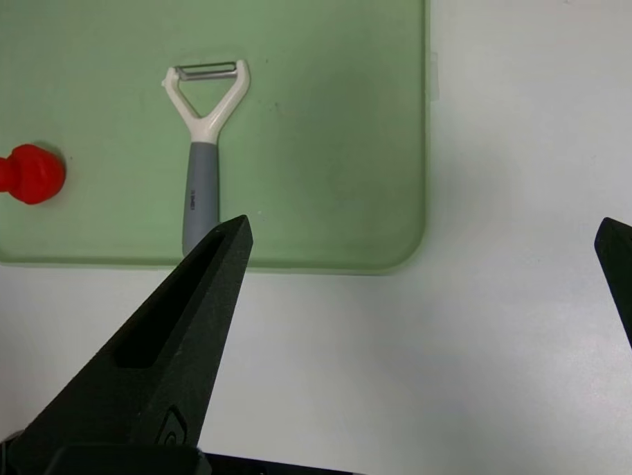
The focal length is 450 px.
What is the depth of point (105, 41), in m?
0.34
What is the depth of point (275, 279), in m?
0.32
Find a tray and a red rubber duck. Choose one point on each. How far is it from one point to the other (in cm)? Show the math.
Tray: at (70, 57), depth ≈ 35.2 cm
Red rubber duck: at (27, 174), depth ≈ 33.7 cm
Difference in the image plane ≈ 9.7 cm
Depth difference = 35.2 - 33.7 = 1.5 cm
Total distance = sqrt(difference in the image plane^2 + depth difference^2) = sqrt(9.7^2 + 1.5^2) = 9.8 cm
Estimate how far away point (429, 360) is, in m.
0.30
